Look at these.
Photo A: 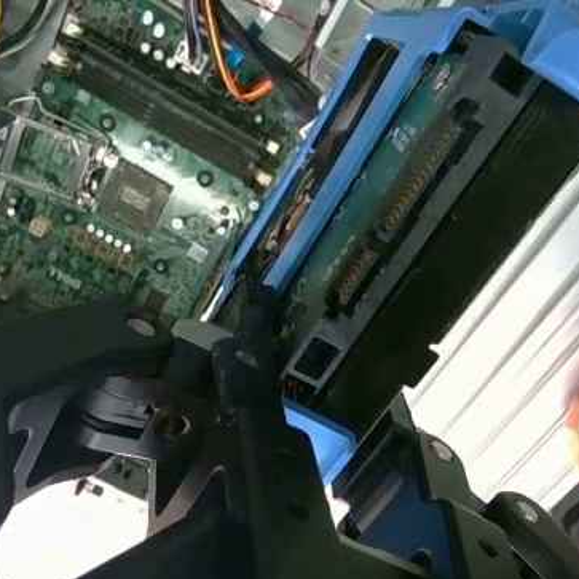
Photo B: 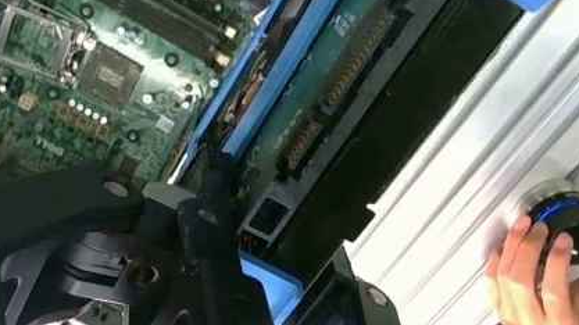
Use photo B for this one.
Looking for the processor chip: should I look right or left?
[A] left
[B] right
A
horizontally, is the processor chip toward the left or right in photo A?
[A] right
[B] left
B
